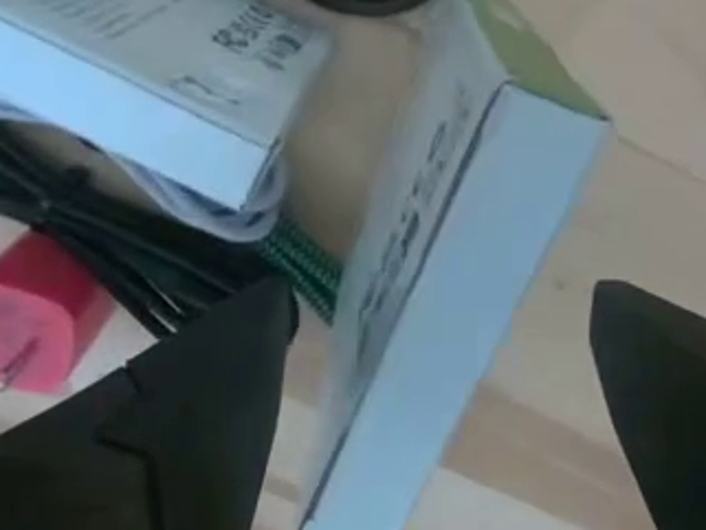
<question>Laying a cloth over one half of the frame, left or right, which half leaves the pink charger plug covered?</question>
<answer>Left</answer>
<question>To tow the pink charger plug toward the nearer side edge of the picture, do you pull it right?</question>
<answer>No</answer>
